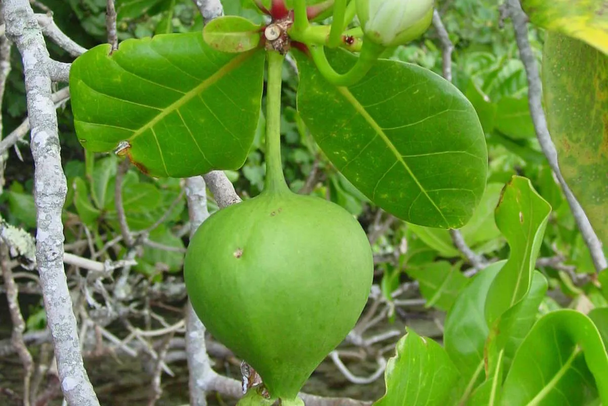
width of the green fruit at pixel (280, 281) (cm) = 10
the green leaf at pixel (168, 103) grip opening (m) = 0.08
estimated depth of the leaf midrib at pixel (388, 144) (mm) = 551
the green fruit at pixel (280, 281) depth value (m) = 0.47
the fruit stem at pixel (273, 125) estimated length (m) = 0.07
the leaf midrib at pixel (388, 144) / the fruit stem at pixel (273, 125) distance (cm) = 7
